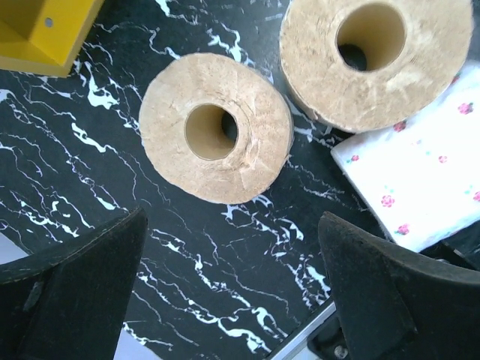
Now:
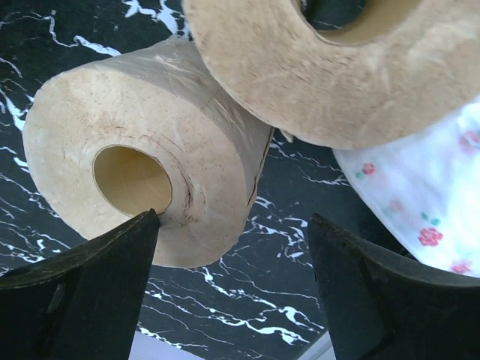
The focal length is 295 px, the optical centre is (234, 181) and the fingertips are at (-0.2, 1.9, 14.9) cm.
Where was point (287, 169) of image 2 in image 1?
[290, 177]
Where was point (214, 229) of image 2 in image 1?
[257, 174]
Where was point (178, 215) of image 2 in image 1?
[235, 161]
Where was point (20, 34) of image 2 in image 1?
[126, 36]
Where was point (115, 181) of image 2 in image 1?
[198, 129]
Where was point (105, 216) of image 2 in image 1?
[180, 154]
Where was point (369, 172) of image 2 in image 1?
[355, 159]
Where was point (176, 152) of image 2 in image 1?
[249, 114]
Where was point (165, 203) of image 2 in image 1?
[228, 151]
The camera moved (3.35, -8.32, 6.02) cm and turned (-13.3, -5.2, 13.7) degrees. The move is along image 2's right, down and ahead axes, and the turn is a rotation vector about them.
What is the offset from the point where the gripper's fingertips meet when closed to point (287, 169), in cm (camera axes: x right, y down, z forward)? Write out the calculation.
Match in image 1: (290, 177)
Lens distortion: small
Corrected for the turn = (290, 177) rotated by (13.3, 5.2, -13.7) degrees = (310, 89)
Parallax in y = 89 - 169 = -80 px
Pixels from centre = 89 - 181 = -92 px
Depth = (focal length · move down - pixels from centre · move ahead) / parallax = (295 · (-8.32) - (-92) · 6.02) / (-80) = (-2454.4 - (-553.84)) / (-80) = -1900.56 / (-80) = 23.8 cm
Right of the camera = (x - centre x) · depth / focal length = (287 - 234) · 23.8 / 295 = 4.3 cm
Down from the camera = (y - centre y) · depth / focal length = (169 - 181) · 23.8 / 295 = -1.0 cm
From the fingertips = (right, down, depth) - fingertips = (4.3, -1.0, 23.8) - (-0.2, 1.9, 14.9) = (4.5, -2.9, 8.9) cm
Between the fingers? no
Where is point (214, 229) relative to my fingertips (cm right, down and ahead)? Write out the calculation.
Match in image 1: (257, 174)
Lens distortion: small
Corrected for the turn = (257, 174) rotated by (13.3, 5.2, -13.7) degrees = (275, 95)
Parallax in y = 95 - 229 = -134 px
Pixels from centre = 95 - 181 = -86 px
Depth = (focal length · move down - pixels from centre · move ahead) / parallax = (295 · (-8.32) - (-86) · 6.02) / (-134) = (-2454.4 - (-517.72)) / (-134) = -1936.68 / (-134) = 14.5 cm
Right of the camera = (x - centre x) · depth / focal length = (214 - 234) · 14.5 / 295 = -1.0 cm
Down from the camera = (y - centre y) · depth / focal length = (229 - 181) · 14.5 / 295 = 2.4 cm
From the fingertips = (right, down, depth) - fingertips = (-1.0, 2.4, 14.5) - (-0.2, 1.9, 14.9) = (-0.8, 0.5, -0.4) cm
Between the fingers? yes
